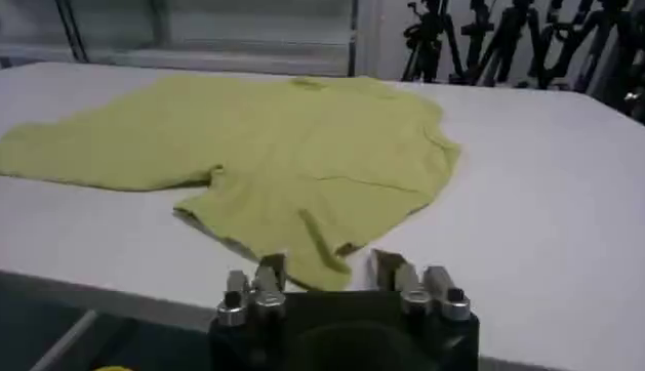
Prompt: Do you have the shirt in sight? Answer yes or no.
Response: Yes

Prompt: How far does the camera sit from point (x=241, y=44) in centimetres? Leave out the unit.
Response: 141.5

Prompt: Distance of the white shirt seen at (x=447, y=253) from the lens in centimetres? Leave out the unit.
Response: Can't see any white shirt

